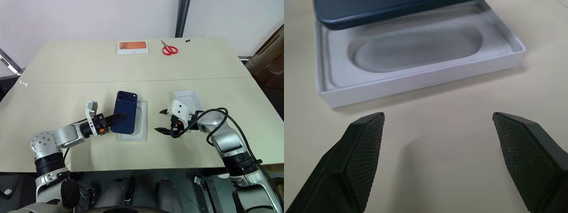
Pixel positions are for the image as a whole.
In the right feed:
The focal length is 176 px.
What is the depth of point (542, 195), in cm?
6.1
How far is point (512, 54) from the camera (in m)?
0.15
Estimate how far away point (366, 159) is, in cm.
7.2
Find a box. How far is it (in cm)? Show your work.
Location: (416, 84)
Endpoints: (316, 65), (519, 40)
Span in the image = √((519 - 316)² + (65 - 40)²) = 205 px
Real span ≈ 19.0 cm
Depth = focal length · real span / span in the image = 176 · 19.0 / 205 = 16.3 cm
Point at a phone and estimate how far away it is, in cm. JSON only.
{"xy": [386, 11], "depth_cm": 11.8}
